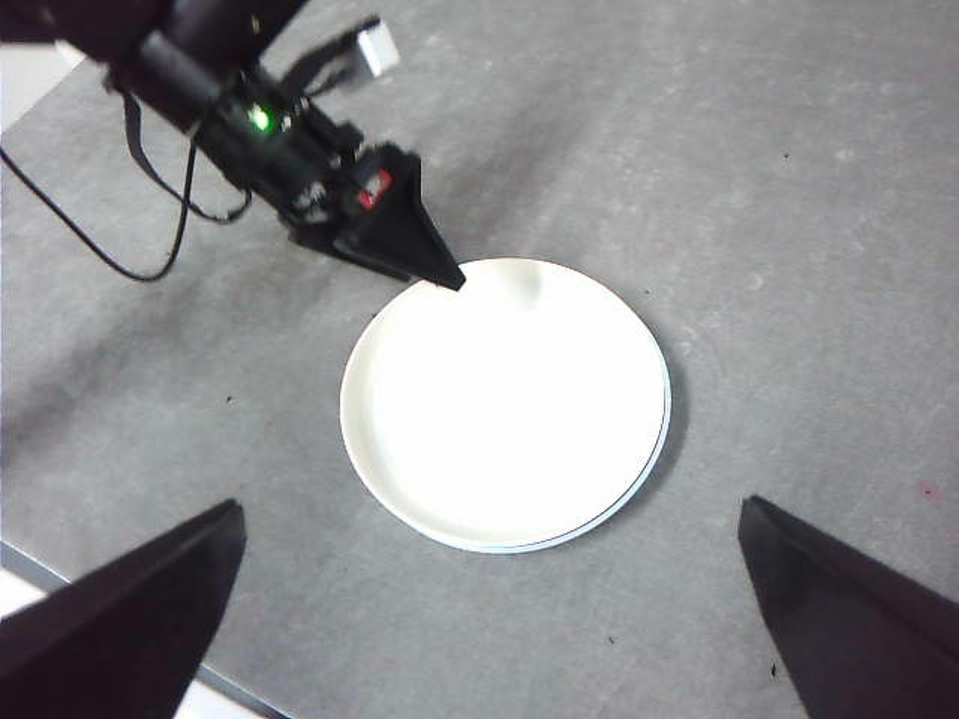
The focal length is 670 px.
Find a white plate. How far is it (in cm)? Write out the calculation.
Pixel: (504, 400)
Edges: (395, 514), (614, 295)
Span in the image = sqrt((614 - 395)^2 + (514 - 295)^2) = 310 px
Physical span: about 20.0 cm
Distance from the camera = focal length * physical span / span in the image = 670 * 20.0 / 310 = 43.2 cm
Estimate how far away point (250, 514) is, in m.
0.442
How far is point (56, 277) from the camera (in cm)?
60.2
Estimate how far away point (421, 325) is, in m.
0.481
